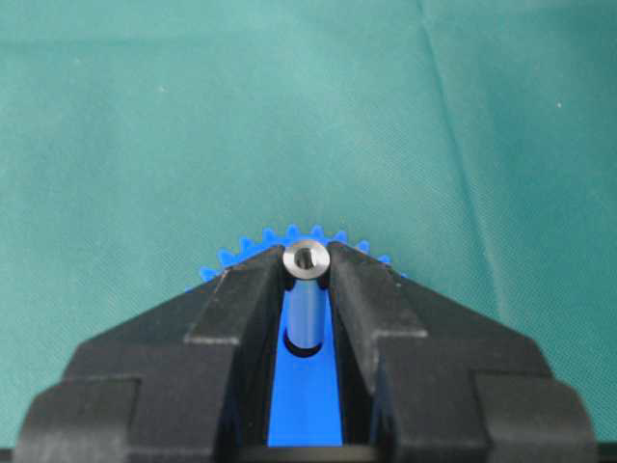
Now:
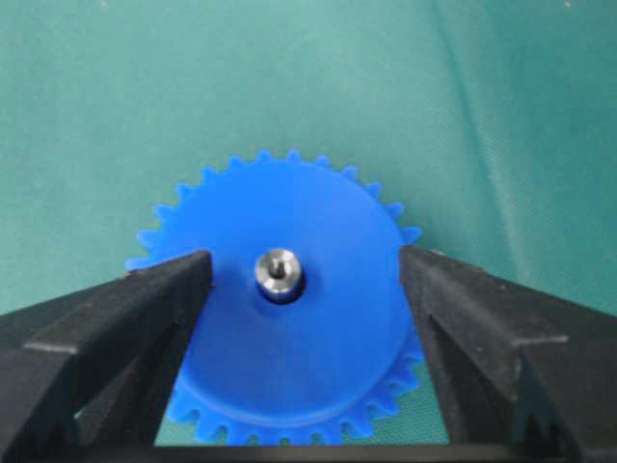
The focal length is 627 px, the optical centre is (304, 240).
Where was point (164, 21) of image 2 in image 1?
[211, 106]
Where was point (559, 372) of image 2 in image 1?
on the gripper
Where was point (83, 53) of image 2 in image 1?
[141, 131]
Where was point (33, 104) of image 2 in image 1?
[97, 173]
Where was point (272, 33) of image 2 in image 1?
[302, 120]
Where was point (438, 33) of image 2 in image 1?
[444, 127]
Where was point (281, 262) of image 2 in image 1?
moved
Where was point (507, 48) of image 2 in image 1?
[504, 143]
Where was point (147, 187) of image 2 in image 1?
[190, 249]
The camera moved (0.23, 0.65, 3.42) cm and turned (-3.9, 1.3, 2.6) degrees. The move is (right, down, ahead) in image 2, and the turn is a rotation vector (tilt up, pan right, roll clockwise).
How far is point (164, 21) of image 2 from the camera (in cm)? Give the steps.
In image 1: (211, 106)
Lens distortion: small
With the camera's turn undone = (211, 106) rotated by (3.9, -1.3, -2.6) degrees = (188, 65)
Parallax in y = 65 - 21 = 44 px
Pixels from centre = 65 - 240 = -175 px
Depth = (focal length * move down - pixels from centre * move ahead) / parallax = (627 * 0.65 - (-175) * 3.42) / 44 = (407.55 - (-598.5)) / 44 = 1006.05 / 44 = 22.9 cm
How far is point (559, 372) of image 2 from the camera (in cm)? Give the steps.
In image 1: it moves with the camera, so can't triangulate
Depth by eye ≈ 8.3 cm
